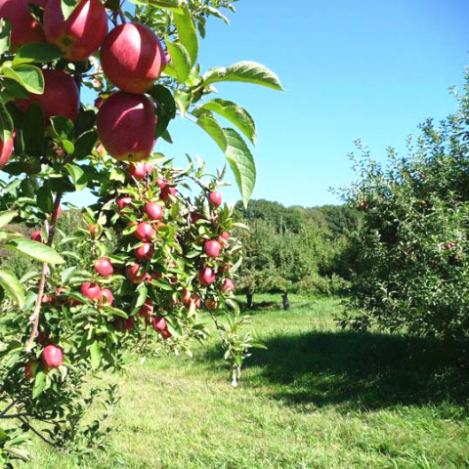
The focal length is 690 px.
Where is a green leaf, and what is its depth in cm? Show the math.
Location: (243, 74)
Opposite edges: (206, 72), (277, 77)
Size in the image = √((277 − 206)² + (77 − 72)²) = 71 px
Actual size ≈ 8.4 cm
Depth = focal length × actual size ÷ size in the image = 690 × 8.4 ÷ 71 = 81.6 cm
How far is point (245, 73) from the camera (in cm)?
80.4
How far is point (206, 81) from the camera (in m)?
0.820
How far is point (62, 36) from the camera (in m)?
0.744
